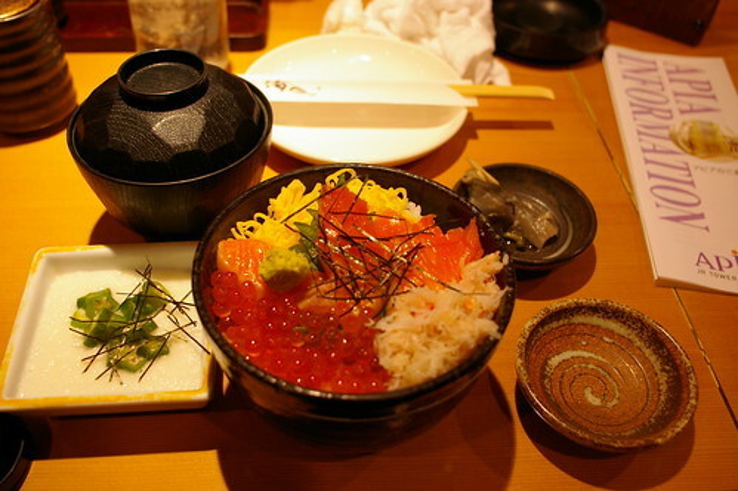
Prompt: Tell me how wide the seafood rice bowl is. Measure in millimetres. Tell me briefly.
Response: In reality, the seafood rice bowl is 149 millimeters wide.

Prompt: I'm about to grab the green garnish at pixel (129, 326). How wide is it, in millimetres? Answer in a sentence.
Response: In reality, the green garnish at pixel (129, 326) is 59 millimeters wide.

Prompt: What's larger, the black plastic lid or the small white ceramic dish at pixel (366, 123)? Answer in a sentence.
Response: Going by longest dimension, the larger of the black plastic lid and the small white ceramic dish at pixel (366, 123) is the small white ceramic dish.

